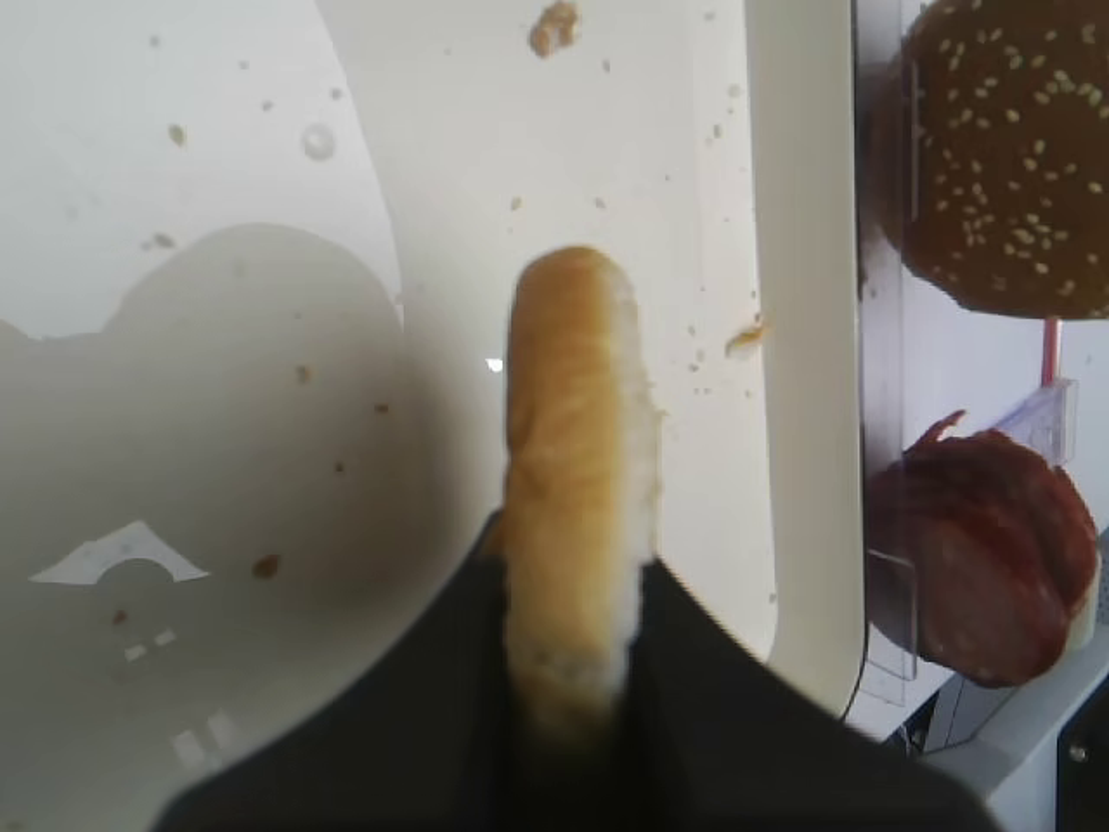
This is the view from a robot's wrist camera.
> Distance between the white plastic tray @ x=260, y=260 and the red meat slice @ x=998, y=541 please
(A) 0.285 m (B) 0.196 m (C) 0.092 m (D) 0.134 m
B
